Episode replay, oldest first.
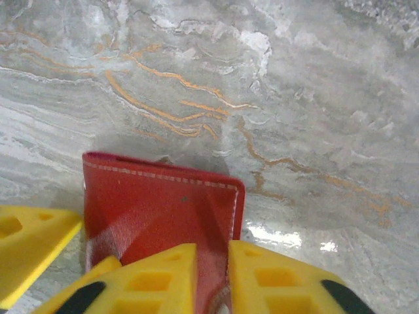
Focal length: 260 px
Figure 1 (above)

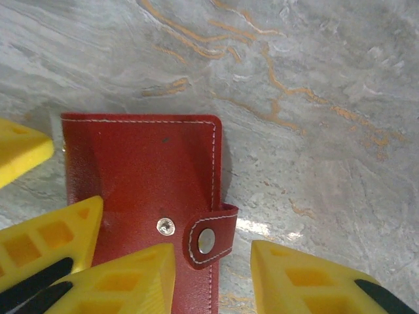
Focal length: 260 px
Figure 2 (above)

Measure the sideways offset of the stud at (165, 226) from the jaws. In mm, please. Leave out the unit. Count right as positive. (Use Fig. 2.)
-22
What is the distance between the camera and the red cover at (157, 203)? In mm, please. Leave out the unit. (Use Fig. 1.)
117
